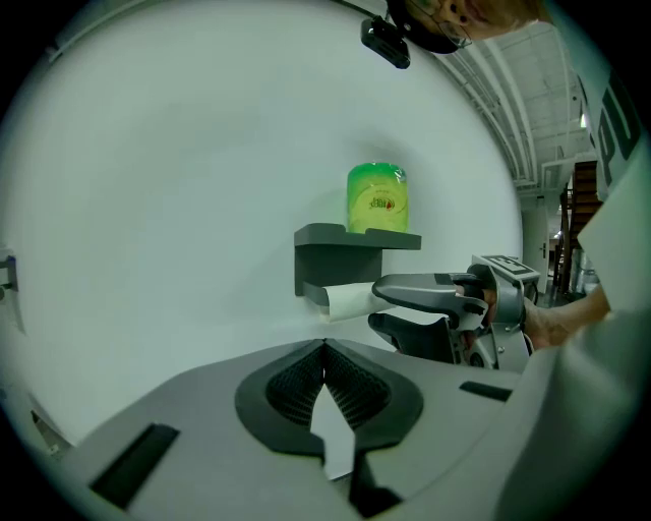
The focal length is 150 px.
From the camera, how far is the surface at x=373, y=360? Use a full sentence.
The surface at x=373, y=360 sits 2.7 inches from the camera.
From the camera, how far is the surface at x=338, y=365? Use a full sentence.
The surface at x=338, y=365 sits 3.2 inches from the camera.
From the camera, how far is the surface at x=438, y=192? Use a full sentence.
The surface at x=438, y=192 sits 13.7 inches from the camera.
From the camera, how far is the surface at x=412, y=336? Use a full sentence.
The surface at x=412, y=336 sits 5.7 inches from the camera.
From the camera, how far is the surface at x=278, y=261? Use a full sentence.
The surface at x=278, y=261 sits 8.5 inches from the camera.
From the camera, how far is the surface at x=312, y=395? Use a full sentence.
The surface at x=312, y=395 sits 3.3 inches from the camera.
